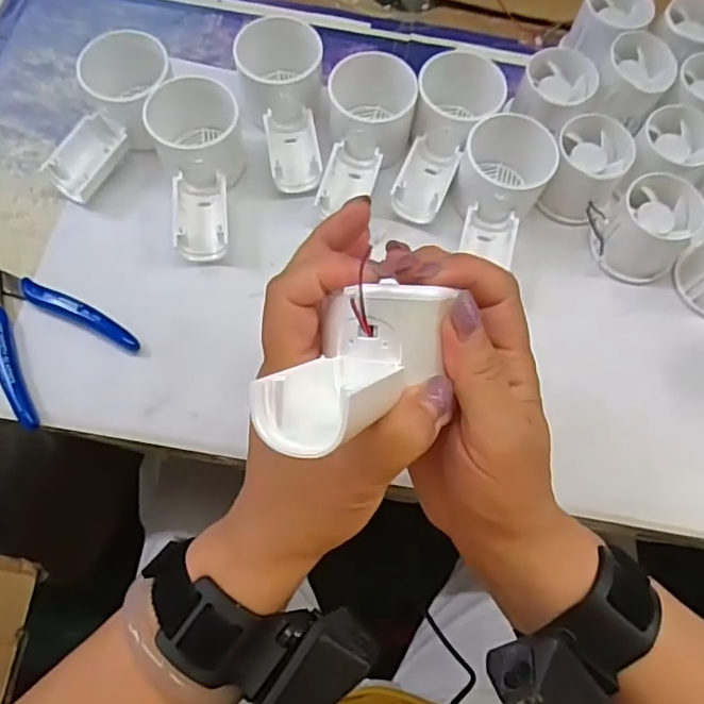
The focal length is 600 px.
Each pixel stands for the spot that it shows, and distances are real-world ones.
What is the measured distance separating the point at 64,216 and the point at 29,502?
486 millimetres

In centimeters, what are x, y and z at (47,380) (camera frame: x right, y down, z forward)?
(-18.7, 1.7, 36.7)

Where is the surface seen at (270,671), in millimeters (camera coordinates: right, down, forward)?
(-35, 137, 256)

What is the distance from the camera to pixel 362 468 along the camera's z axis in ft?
0.719

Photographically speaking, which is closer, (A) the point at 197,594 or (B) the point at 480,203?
(A) the point at 197,594

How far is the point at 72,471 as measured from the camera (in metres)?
0.765

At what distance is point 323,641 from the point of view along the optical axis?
249 millimetres

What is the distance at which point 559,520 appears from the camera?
26.0cm

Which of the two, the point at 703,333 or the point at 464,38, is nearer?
the point at 703,333

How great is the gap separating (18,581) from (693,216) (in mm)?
492

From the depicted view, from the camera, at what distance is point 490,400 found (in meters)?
0.226

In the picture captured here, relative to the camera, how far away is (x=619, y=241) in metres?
0.397

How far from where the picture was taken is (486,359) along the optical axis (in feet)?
0.752

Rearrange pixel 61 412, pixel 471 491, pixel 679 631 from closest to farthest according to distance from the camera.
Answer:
pixel 471 491
pixel 679 631
pixel 61 412

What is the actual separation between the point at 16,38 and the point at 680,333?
538 mm

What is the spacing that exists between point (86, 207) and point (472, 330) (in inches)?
12.10

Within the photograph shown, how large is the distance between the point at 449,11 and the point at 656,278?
28.1 cm

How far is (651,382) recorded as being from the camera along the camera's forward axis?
39.5 cm

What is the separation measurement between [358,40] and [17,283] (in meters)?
0.319

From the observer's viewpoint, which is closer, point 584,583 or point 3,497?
point 584,583

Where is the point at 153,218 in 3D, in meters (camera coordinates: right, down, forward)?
(-0.137, -0.092, 0.414)

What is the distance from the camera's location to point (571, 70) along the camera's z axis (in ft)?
1.399

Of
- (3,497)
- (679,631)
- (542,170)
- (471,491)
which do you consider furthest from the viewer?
(3,497)
